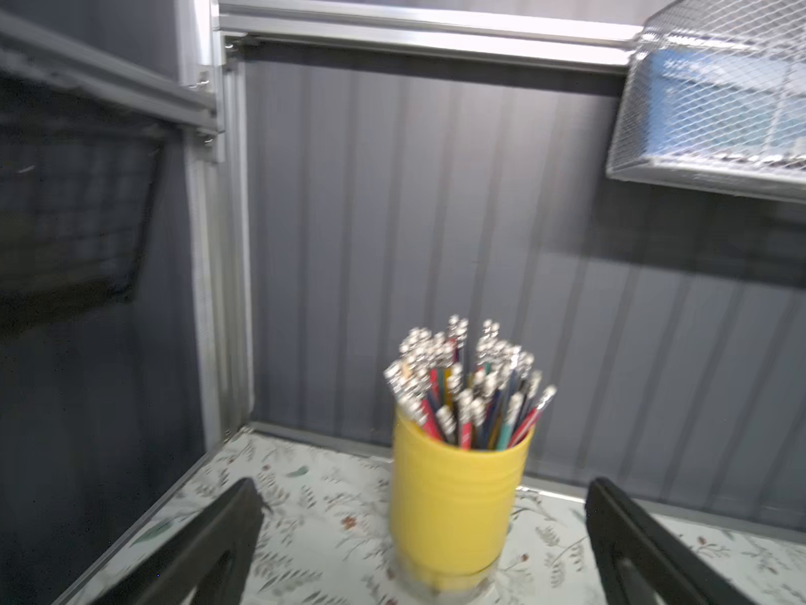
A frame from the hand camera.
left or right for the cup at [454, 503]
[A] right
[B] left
[A]
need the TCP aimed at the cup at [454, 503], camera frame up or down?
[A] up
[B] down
[B]
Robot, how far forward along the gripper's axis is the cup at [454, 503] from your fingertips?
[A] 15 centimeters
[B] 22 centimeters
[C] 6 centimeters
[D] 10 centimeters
[D]
